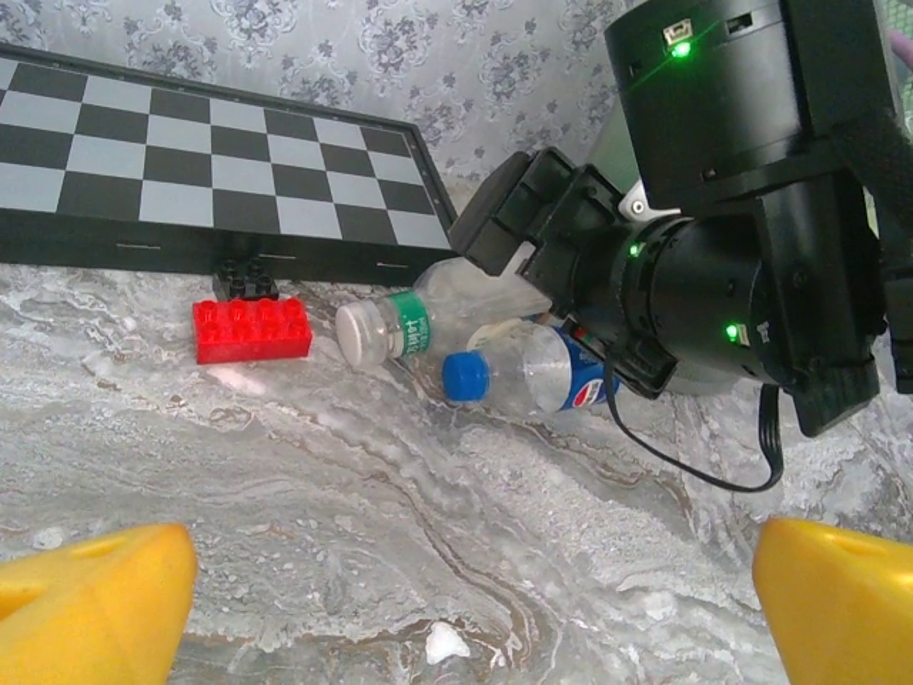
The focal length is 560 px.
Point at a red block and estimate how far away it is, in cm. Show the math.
Pixel: (261, 328)
Edges: (195, 333), (309, 326)
Size in the image = √((309 − 195)² + (333 − 326)²) = 114 px
Actual size ≈ 6.2 cm
Depth = focal length × actual size ÷ size in the image = 560 × 6.2 ÷ 114 = 30.5 cm
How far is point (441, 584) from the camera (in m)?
0.282
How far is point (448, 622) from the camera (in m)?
0.270
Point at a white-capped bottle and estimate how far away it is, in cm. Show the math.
Pixel: (454, 298)
Edges: (422, 276), (456, 350)
Size in the image = √((456 − 422)² + (350 − 276)²) = 81 px
Actual size ≈ 5.5 cm
Depth = focal length × actual size ÷ size in the image = 560 × 5.5 ÷ 81 = 38.0 cm
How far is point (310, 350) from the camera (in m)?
0.352
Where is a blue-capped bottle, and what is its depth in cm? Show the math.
Pixel: (528, 370)
Edges: (529, 321), (529, 415)
Size in the image = 415 − 321 = 94 px
Actual size ≈ 6.1 cm
Depth = focal length × actual size ÷ size in the image = 560 × 6.1 ÷ 94 = 36.3 cm
